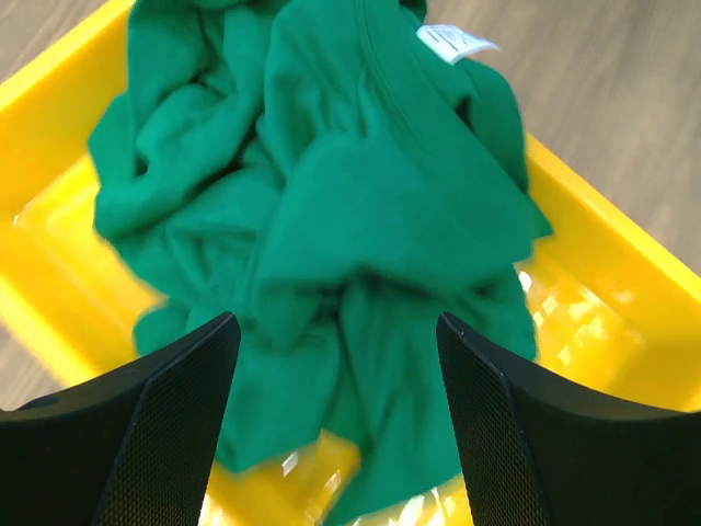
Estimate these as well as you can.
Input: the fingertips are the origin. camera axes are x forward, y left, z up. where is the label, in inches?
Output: (2.4, -2.2, 5.0)
